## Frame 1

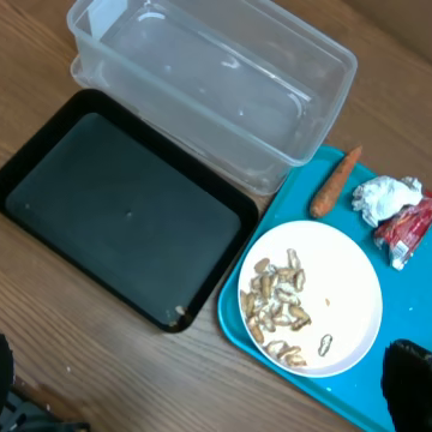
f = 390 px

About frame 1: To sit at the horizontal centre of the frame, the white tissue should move left.
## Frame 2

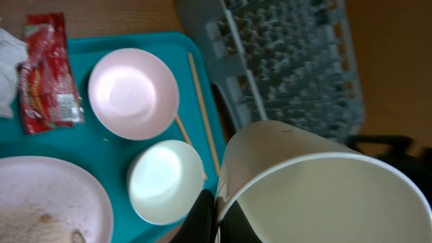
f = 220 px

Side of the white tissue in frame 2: left.
